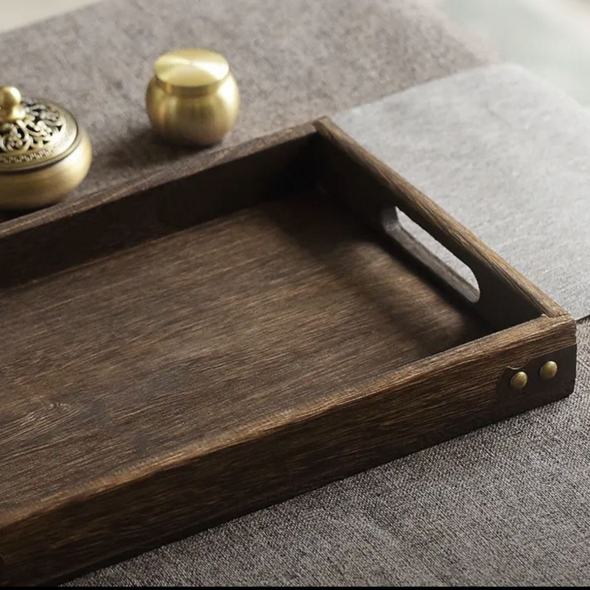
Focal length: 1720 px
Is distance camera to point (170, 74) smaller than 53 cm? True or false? false
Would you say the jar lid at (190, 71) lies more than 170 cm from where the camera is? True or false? false
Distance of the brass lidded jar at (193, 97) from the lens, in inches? Roughly 39.8 in from the viewpoint.
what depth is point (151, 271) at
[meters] Maybe 0.936 m.
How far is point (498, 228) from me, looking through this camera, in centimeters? Estimated at 96.0 cm.
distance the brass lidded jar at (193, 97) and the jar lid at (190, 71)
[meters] Close to 0.015 m.
